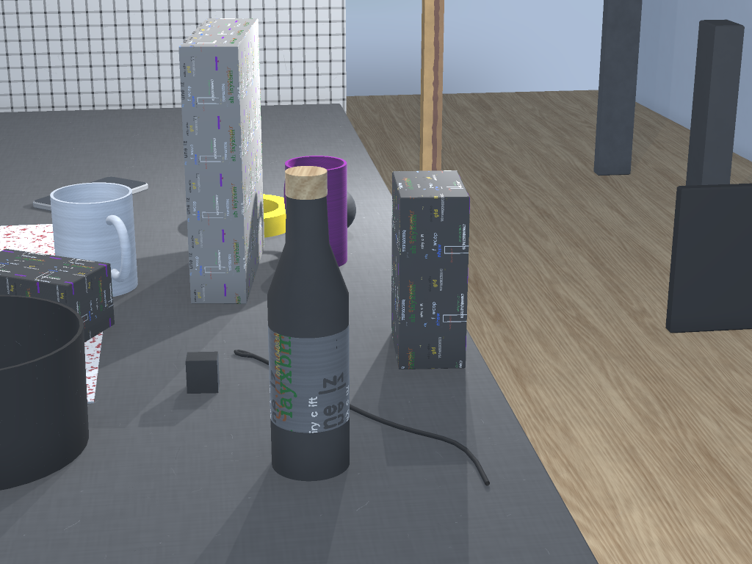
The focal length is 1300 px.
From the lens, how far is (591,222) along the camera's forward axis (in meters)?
3.978

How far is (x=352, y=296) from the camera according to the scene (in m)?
1.355

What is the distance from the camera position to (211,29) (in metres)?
1.351

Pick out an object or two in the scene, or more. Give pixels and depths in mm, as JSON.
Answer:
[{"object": "mug", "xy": [97, 228], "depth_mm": 1317}, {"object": "bottle", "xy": [308, 340], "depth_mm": 933}]

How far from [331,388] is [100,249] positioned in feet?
1.517

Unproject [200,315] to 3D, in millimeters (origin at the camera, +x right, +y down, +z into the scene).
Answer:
(-176, 34, 1301)

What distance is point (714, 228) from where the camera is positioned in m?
3.030

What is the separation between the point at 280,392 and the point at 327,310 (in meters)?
0.075

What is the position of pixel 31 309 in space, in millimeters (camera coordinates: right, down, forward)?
(-283, 23, 1068)

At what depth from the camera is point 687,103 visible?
5218 millimetres

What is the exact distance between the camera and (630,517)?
2277 mm

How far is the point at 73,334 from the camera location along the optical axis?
3.415 ft

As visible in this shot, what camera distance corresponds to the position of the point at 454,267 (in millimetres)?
1142

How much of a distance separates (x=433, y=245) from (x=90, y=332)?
1.134ft

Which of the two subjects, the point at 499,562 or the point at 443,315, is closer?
the point at 499,562

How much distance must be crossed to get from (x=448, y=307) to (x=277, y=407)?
0.246m

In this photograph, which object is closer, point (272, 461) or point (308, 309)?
point (308, 309)

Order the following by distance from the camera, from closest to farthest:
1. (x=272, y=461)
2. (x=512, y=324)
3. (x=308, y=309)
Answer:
(x=308, y=309)
(x=272, y=461)
(x=512, y=324)
